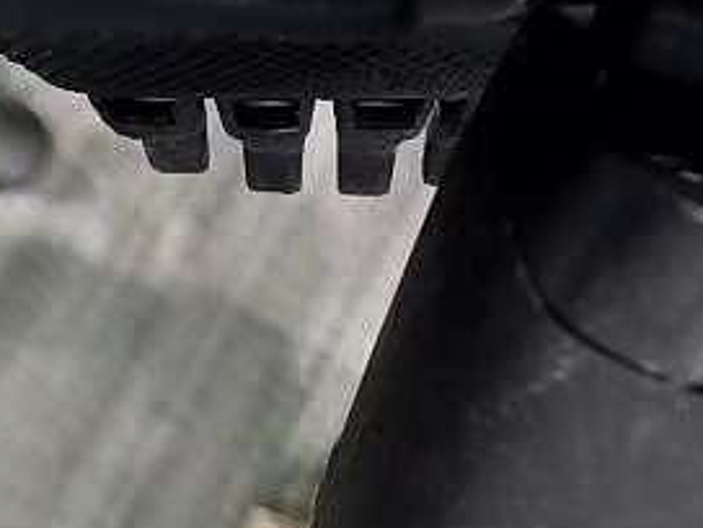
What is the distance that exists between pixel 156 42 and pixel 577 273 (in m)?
0.047

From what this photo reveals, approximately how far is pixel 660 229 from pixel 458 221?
0.015 m

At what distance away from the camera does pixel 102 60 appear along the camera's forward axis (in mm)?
82

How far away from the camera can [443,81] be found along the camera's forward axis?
0.299 feet

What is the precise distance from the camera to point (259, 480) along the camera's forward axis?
0.576 meters

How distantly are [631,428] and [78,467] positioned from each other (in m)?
0.531

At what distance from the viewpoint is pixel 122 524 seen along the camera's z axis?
0.544m

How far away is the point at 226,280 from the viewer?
55.8 cm

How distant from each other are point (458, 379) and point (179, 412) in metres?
0.516

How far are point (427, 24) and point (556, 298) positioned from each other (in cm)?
2.4

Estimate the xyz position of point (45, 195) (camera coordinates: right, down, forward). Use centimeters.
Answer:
(-20.3, -4.6, 51.4)

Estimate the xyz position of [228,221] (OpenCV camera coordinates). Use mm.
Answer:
(-88, -31, 556)

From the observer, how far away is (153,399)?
1.791ft

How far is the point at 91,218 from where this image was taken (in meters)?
0.525

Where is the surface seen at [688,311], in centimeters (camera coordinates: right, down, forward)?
(2.3, 0.3, 5.5)

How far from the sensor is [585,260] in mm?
56

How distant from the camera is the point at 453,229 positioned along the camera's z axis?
6.3 cm
